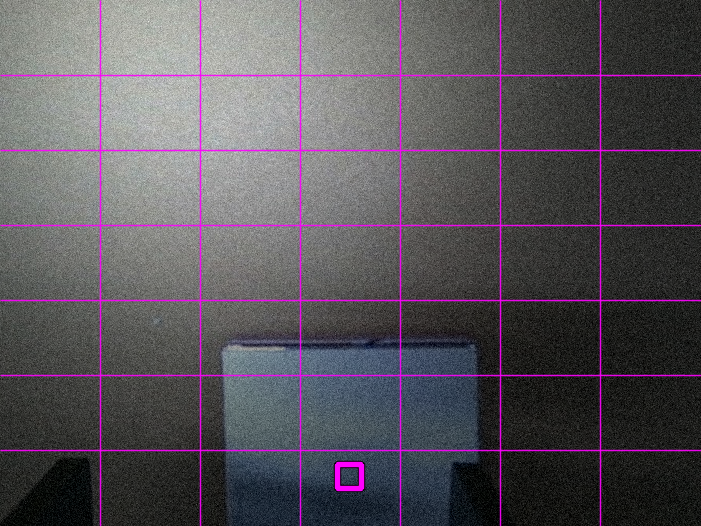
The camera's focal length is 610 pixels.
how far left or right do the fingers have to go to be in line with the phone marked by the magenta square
right: 0.8 in
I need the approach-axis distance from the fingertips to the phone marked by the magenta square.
0.3 in
